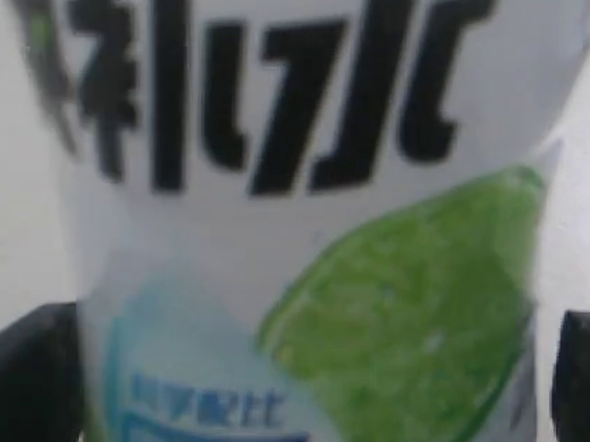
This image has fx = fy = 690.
What is the depth value of the bottle at pixel column 311, row 190? No need to be exact. -> 55 millimeters.
Depth-wise, the point at column 64, row 420 or the point at column 258, row 62: which comes first? -> The point at column 258, row 62.
What's the as-the-crow-flies distance from the point at column 258, row 62 to the bottle at pixel column 311, row 190? No need to be exact. -> 12 millimeters.
Can you tell how much farther the camera is from the point at column 575, row 109 than from the point at column 517, row 217? No need to be exact. -> 163 millimeters.
hey which is further back, the point at column 338, row 238 or the point at column 14, row 151 -> The point at column 14, row 151.
If I'm looking through this camera, how far away is the point at column 478, row 439? No need to be exact. -> 81 millimeters.
What distance separates the point at column 338, row 238 from the point at column 517, row 217? No need to be exact. -> 20 millimeters.
The point at column 478, row 439 and the point at column 14, row 151: distance? No need to be exact. -> 181 millimeters.
